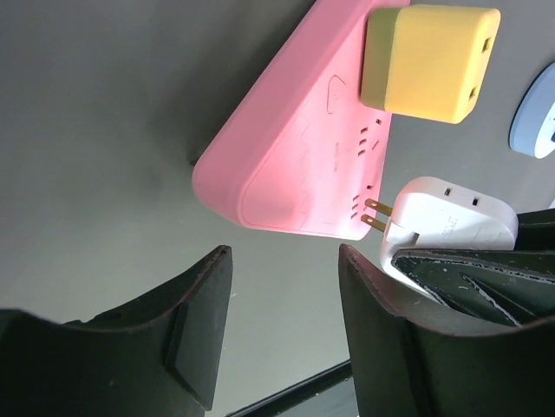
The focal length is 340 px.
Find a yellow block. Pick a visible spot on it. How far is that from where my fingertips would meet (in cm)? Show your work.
Where the fingertips would meet: at (284, 252), depth ≈ 14.9 cm
Yellow block: at (429, 61), depth ≈ 12.7 cm
Forward = object depth − fingertip depth = 12.7 − 14.9 = -2.2 cm
Right of the fingertips ≈ 5.5 cm
Down from the fingertips ≈ -7.5 cm
Distance = √(forward² + right² + down²) = √((-2.2)² + 5.5² + (-7.5)²) = 9.6 cm
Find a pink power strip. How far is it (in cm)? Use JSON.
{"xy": [286, 166], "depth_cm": 13.8}
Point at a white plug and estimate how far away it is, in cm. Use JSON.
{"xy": [451, 218], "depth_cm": 15.9}
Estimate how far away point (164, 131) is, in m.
0.149
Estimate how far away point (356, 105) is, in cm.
15.6
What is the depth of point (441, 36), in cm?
12.1
